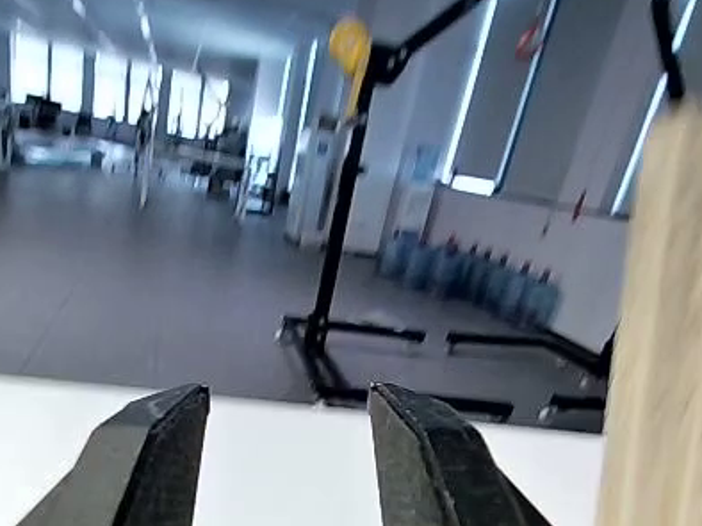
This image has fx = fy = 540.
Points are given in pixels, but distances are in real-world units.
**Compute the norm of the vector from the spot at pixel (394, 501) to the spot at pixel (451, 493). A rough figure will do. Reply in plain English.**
Straight-line distance, the spot at pixel (394, 501) to the spot at pixel (451, 493): 2 cm.

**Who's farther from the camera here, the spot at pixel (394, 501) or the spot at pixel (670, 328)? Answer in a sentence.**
Out of the spot at pixel (394, 501) and the spot at pixel (670, 328), the one further from the camera is the spot at pixel (670, 328).

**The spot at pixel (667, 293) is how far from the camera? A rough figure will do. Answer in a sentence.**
Measured from the camera, the spot at pixel (667, 293) is 13 cm away.

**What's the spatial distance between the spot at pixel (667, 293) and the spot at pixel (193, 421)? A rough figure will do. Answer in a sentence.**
The vector from the spot at pixel (667, 293) to the spot at pixel (193, 421) has a length of 11 cm.

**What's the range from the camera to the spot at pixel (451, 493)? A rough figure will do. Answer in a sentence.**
Relative to the camera, the spot at pixel (451, 493) sits at a depth of 6 cm.

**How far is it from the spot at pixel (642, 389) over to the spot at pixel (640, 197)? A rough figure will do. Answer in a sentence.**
The distance from the spot at pixel (642, 389) to the spot at pixel (640, 197) is 5 cm.

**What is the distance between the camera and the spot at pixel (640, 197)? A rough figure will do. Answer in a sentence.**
Measured from the camera, the spot at pixel (640, 197) is 14 cm away.

